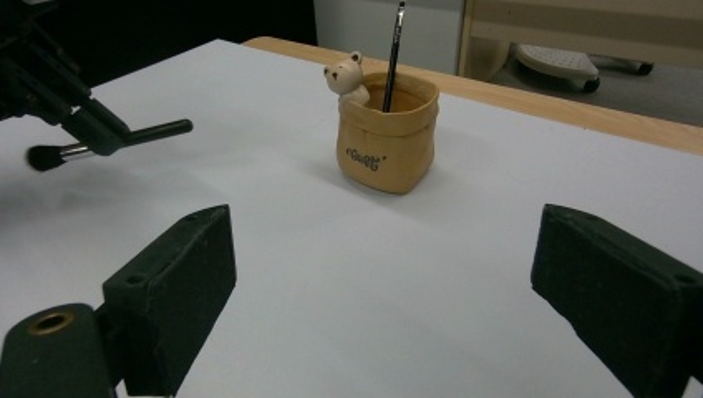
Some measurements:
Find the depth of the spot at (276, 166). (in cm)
35 centimeters.
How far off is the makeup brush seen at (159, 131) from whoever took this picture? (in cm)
30 centimeters.
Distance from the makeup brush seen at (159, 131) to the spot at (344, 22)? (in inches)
59 inches.
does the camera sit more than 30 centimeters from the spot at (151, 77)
Yes.
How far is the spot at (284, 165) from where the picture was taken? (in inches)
14 inches.
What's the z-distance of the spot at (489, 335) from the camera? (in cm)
21 centimeters.
